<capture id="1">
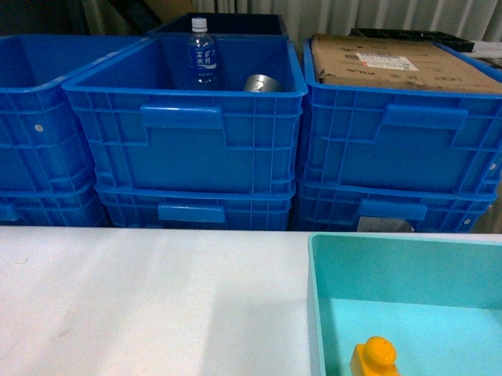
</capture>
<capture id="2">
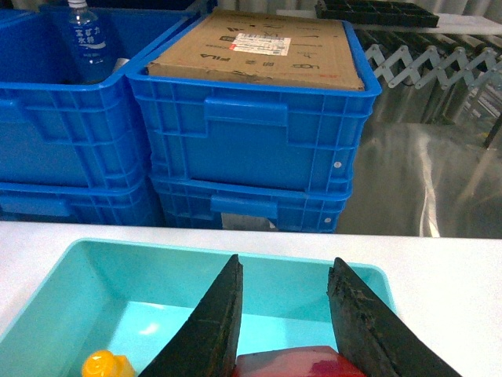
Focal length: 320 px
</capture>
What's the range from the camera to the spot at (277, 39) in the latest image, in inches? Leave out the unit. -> 22
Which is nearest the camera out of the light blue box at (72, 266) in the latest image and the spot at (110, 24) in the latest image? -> light blue box at (72, 266) in the latest image
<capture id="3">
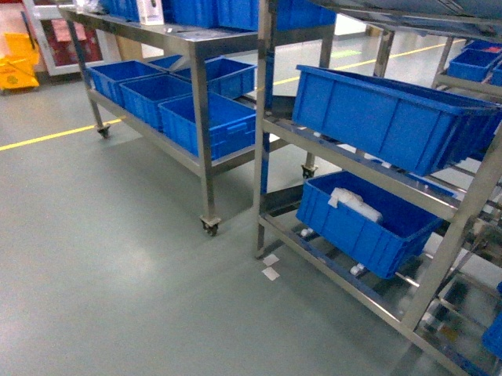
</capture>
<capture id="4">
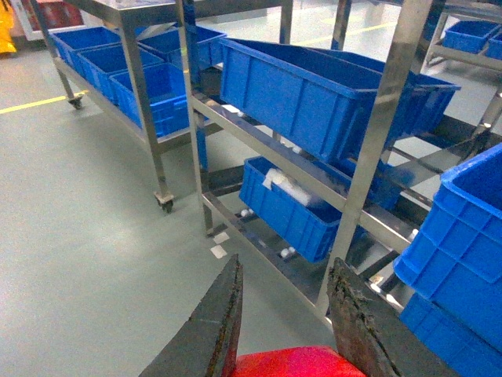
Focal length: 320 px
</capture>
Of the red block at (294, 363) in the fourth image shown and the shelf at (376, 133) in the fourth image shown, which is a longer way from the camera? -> shelf
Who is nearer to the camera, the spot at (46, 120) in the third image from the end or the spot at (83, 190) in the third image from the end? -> spot at (46, 120) in the third image from the end
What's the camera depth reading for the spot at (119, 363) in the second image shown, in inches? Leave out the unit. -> 11
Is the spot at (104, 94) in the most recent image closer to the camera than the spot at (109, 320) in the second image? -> nope
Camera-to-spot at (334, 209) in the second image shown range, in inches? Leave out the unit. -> 19
